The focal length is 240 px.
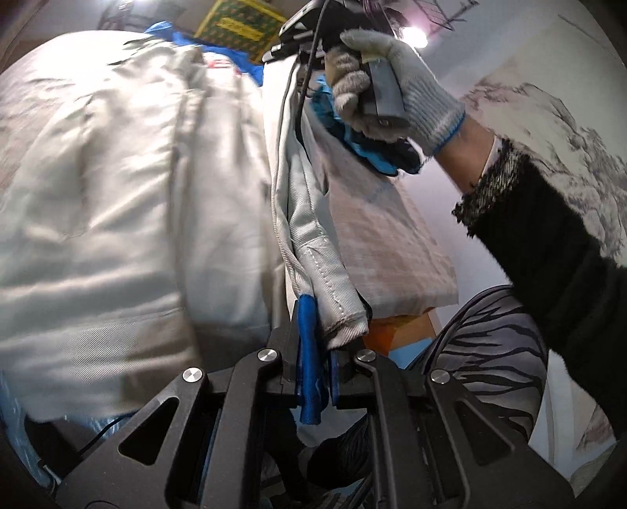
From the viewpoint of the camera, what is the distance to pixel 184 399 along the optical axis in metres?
0.055

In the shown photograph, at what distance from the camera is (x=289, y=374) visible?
75 millimetres

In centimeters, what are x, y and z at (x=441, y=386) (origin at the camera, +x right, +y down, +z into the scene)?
(4.1, 4.4, 6.1)

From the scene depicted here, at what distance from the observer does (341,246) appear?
0.988ft

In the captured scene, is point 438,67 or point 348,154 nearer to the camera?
point 348,154

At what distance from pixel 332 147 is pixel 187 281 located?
454 mm

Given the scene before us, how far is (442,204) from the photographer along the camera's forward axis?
46.39 inches

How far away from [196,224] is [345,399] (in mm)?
158

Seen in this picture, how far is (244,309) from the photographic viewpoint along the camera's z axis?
0.160 m

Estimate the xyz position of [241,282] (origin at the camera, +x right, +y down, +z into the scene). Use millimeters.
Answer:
(-51, 23, 165)

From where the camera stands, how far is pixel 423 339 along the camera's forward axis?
0.998 meters

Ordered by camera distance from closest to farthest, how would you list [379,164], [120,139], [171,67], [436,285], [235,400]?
[235,400], [120,139], [171,67], [436,285], [379,164]

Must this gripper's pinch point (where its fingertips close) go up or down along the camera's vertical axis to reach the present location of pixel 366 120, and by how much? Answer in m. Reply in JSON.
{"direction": "up", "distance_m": 0.149}

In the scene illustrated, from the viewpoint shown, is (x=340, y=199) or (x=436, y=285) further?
(x=436, y=285)

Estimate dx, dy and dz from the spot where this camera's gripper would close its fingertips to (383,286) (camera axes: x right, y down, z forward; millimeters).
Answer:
(94, 14, 185)

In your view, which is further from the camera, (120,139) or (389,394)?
(120,139)

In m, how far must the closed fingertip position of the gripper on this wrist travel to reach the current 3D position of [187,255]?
0.097

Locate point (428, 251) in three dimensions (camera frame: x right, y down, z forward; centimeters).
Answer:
(30.1, 0.1, 58.7)

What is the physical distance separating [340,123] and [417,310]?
0.447 m

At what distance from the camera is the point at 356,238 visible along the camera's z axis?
337 mm

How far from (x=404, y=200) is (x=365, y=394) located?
73.8 centimetres

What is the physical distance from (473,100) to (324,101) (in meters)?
1.162

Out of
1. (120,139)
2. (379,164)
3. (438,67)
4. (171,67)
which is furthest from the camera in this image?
(438,67)

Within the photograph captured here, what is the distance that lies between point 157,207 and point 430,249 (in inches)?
25.07

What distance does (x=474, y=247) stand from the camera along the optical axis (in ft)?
3.369

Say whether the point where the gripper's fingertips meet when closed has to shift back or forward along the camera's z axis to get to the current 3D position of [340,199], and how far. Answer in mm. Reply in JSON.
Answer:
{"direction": "forward", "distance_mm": 234}

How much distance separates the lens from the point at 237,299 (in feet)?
0.523
